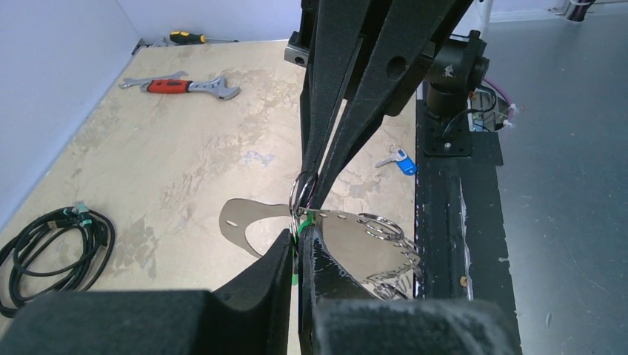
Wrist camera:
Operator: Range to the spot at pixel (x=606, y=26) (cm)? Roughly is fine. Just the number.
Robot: 59
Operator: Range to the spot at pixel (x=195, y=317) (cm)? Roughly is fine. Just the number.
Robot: 3
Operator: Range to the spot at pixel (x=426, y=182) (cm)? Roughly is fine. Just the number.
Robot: 47
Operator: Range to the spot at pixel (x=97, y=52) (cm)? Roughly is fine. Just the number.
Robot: 76
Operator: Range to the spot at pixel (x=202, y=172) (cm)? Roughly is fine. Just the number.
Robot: 56
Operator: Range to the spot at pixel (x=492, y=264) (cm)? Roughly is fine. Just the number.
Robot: 39
